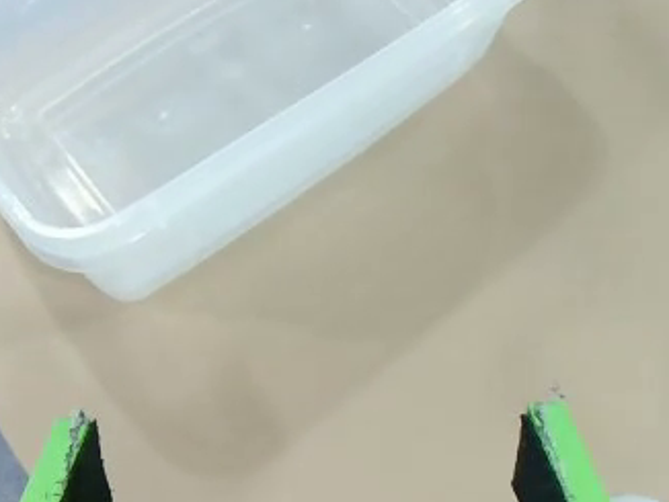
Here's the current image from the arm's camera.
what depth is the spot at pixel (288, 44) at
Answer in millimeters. Approx. 471mm.
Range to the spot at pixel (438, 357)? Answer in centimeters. Approx. 39.6cm.
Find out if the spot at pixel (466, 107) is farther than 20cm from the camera Yes.
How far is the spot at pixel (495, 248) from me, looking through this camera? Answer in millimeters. Approx. 425mm.
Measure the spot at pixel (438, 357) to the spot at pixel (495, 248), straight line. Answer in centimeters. Approx. 7.5cm.
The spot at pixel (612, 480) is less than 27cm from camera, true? No.
